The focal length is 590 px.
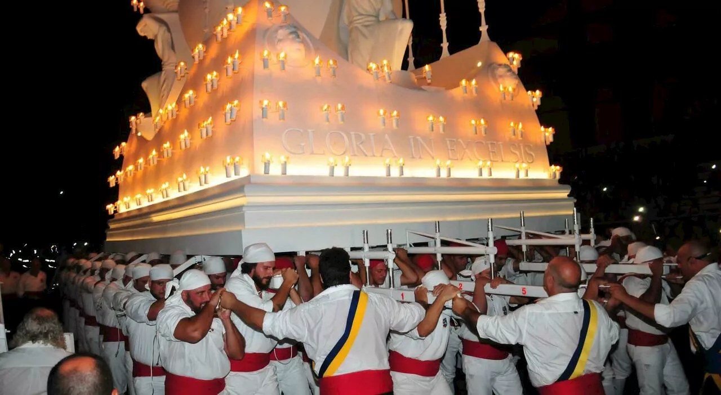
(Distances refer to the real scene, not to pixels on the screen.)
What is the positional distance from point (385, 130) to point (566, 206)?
3.66 metres

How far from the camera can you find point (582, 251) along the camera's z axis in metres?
6.93

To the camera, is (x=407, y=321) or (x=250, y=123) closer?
(x=407, y=321)

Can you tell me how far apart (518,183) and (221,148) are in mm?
4249

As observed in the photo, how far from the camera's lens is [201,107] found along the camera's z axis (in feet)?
25.4

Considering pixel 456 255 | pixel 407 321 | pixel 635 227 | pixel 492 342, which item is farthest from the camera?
pixel 635 227

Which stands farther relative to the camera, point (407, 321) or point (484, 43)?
point (484, 43)

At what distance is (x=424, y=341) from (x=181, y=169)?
14.7 feet

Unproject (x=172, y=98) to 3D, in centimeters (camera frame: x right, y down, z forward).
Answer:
(-308, -162, 963)

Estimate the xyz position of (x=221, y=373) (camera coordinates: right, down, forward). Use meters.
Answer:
(-1.15, 1.46, 4.88)

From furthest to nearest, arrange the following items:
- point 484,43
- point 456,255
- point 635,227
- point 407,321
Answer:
point 635,227
point 484,43
point 456,255
point 407,321

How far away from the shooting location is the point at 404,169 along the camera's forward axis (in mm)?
7402

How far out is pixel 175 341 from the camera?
4.69m

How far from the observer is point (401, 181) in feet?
23.3

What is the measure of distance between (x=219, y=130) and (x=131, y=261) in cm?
362

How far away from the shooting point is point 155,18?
1022cm

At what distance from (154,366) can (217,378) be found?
1.77m

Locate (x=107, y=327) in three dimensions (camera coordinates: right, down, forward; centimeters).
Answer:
(-356, 184, 830)

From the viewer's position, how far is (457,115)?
27.3ft

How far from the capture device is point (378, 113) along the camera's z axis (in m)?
7.38

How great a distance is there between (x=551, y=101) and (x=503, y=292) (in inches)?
768

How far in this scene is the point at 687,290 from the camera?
5.00 meters

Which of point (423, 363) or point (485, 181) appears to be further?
point (485, 181)
